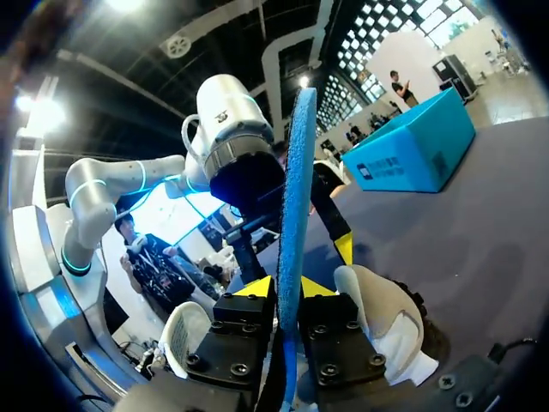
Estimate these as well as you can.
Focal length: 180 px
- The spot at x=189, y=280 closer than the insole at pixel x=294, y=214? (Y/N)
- N
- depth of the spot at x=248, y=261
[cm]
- 19.4 cm
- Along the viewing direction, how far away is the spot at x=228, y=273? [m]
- 3.787 m
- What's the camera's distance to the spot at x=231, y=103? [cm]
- 21.2 cm
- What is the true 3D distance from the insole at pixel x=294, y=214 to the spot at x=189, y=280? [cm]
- 184.2 cm
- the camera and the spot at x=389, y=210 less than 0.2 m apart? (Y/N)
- N
